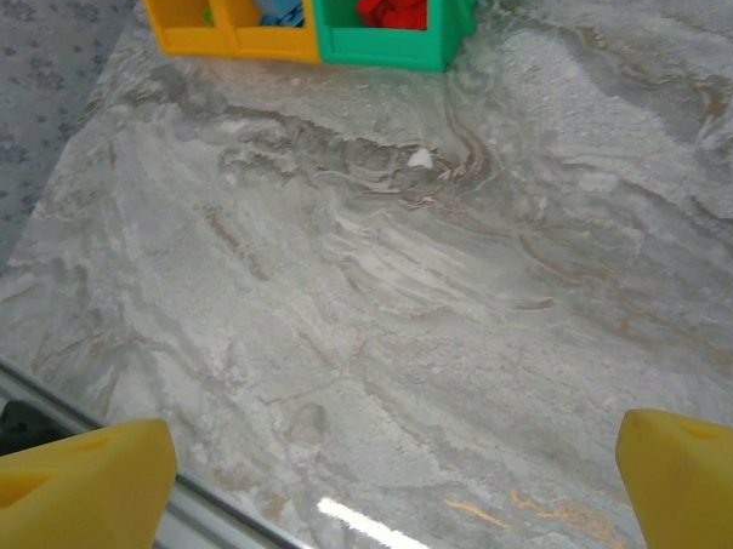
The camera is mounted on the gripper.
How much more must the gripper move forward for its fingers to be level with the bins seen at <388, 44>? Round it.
0.34 m
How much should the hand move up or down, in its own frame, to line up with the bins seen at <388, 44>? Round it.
up: 0.07 m
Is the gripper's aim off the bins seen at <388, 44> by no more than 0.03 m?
no
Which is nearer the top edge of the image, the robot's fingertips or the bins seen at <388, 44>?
the bins seen at <388, 44>
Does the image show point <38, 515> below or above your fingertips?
below
